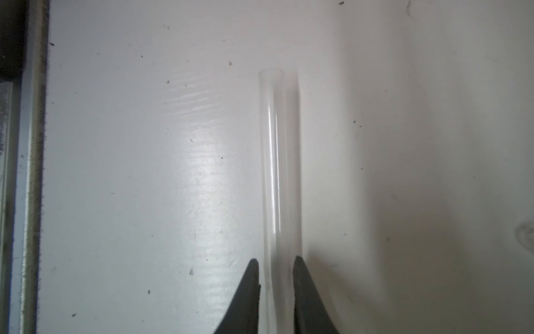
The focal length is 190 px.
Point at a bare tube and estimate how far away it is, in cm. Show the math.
Pixel: (280, 219)
Endpoints: (263, 201), (299, 200)
Apparent size = √((299 - 263)² + (201 - 200)²) = 36 px
Physical size ≈ 2.1 cm
Distance from the camera = focal length · physical size / apparent size = 190 · 2.1 / 36 = 11.1 cm
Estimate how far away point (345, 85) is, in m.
0.12
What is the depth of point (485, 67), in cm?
11.3
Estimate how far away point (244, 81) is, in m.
0.12
